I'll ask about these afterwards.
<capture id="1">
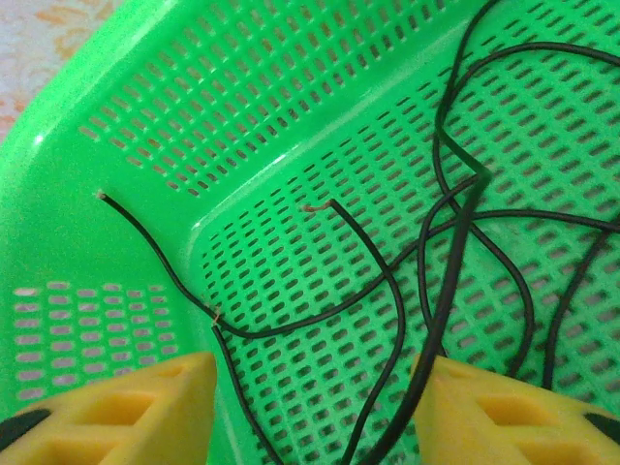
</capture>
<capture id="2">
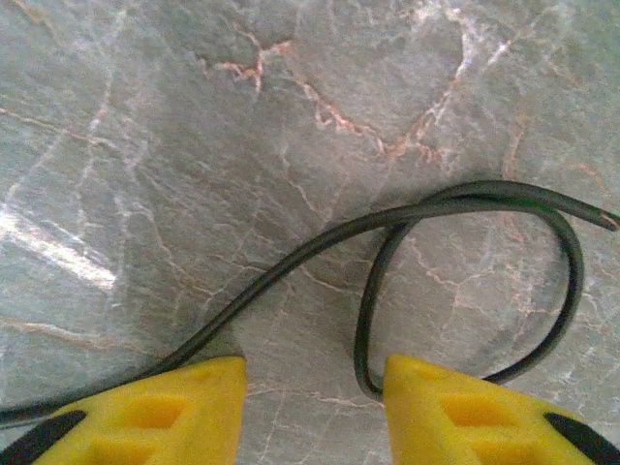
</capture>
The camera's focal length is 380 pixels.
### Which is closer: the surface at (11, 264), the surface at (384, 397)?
The surface at (11, 264).

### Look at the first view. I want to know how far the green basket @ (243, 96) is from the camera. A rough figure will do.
Around 0.18 meters.

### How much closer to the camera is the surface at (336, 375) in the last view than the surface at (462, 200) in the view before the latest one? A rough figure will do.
0.07 meters.

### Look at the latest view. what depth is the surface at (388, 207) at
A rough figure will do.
Around 0.08 meters.

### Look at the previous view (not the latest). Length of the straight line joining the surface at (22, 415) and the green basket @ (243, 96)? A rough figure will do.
Around 0.16 meters.

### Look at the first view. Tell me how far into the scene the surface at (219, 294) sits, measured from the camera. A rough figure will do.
Around 0.21 meters.

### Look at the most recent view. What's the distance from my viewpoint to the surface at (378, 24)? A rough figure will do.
Around 0.07 meters.

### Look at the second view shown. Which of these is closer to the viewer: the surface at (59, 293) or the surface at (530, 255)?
The surface at (59, 293).

